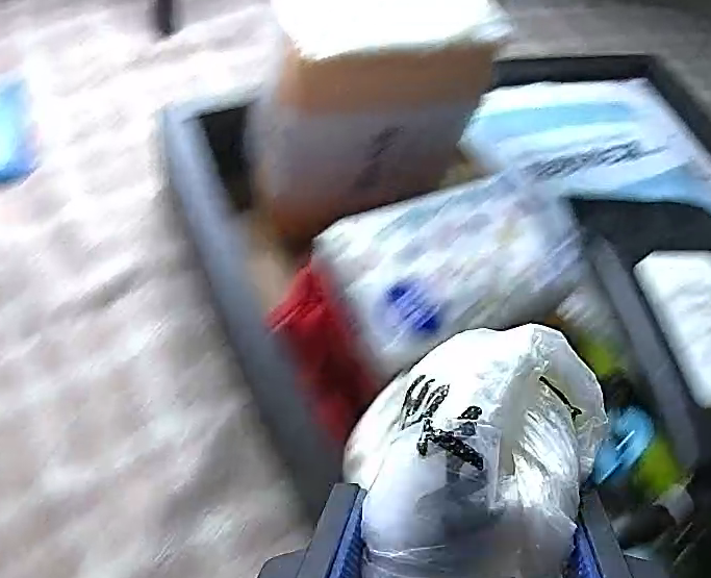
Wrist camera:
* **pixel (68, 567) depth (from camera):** 20.0cm
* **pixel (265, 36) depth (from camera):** 37.6cm
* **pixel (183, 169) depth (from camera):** 24.8cm
